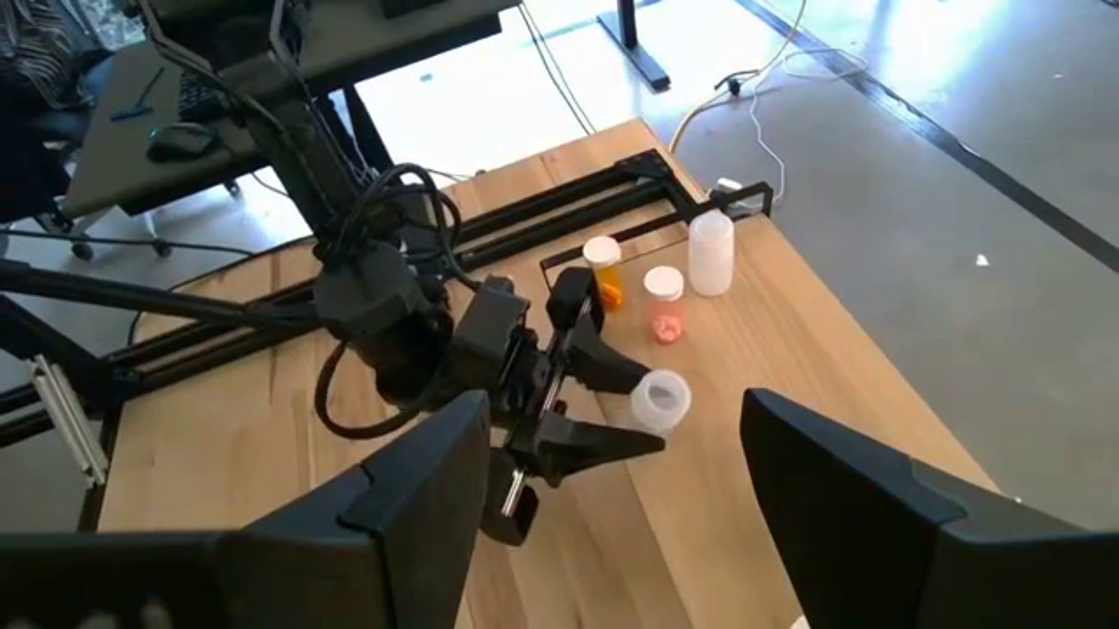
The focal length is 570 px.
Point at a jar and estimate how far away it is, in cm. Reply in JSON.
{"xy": [661, 278], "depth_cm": 40.6}
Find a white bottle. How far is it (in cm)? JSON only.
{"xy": [712, 226], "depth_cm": 41.1}
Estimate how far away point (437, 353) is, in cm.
39.5
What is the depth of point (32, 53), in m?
1.834
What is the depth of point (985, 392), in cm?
139.4
